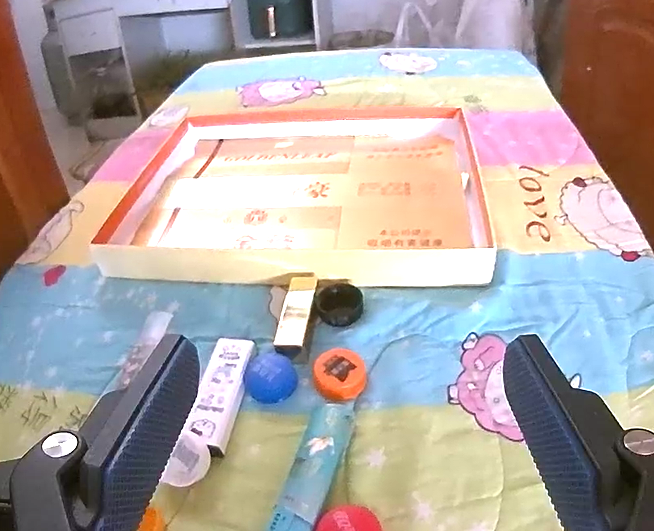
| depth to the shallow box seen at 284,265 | 337 mm |
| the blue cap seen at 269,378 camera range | 276 mm |
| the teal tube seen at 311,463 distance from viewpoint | 236 mm |
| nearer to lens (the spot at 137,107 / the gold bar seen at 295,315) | the gold bar seen at 295,315 |
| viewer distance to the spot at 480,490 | 222 mm |
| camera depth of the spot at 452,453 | 240 mm |
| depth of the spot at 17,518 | 57 mm |
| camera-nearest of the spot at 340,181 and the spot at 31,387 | the spot at 31,387 |
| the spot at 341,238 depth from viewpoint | 382 mm |
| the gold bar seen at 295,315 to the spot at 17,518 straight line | 251 mm |
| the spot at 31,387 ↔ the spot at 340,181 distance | 304 mm |
